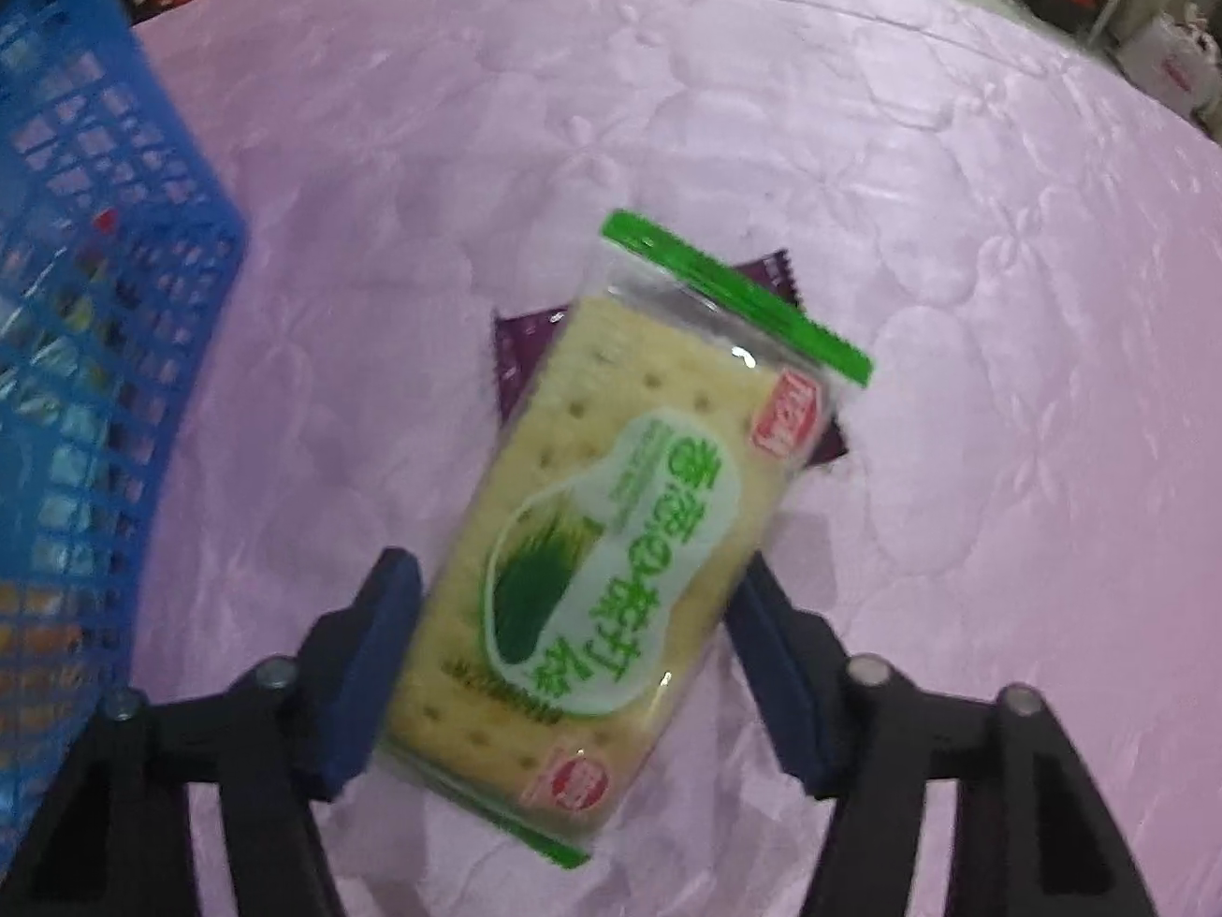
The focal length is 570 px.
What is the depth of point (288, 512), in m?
0.133
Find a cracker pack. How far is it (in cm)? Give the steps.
Location: (673, 409)
Endpoints: (486, 472), (722, 610)
Size in the image = √((722 − 486)² + (610 − 472)²) = 273 px
Actual size ≈ 5.4 cm
Distance from the camera = focal length × actual size ÷ size in the image = 570 × 5.4 ÷ 273 = 11.3 cm
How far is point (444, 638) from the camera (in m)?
0.105
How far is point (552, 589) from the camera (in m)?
0.105
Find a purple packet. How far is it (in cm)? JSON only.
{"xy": [522, 342], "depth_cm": 14.0}
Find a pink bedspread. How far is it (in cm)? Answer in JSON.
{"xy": [554, 71], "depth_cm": 17.4}
